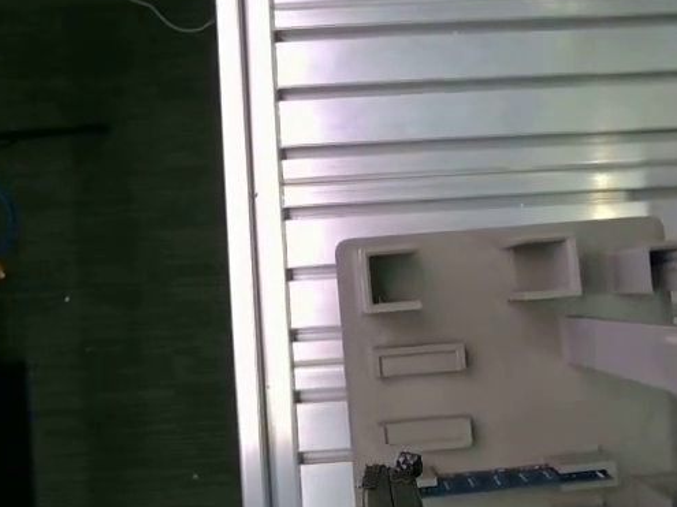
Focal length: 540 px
Compute the depth of the fixture plate @ 493,351 in camera coordinates. Roughly is fine. Don't use digits. Answer: thirty-four centimetres
Estimate how far from the lens the spot at 18,138 is. Roughly is fine. Don't use digits. Answer: one hundred thirteen centimetres
please estimate depth for the spot at 17,138
Roughly is fine. Don't use digits. Answer: one hundred thirteen centimetres
how far the spot at 535,502 from the fixture plate @ 493,351
Roughly is fine. Don't use digits. Answer: ten centimetres
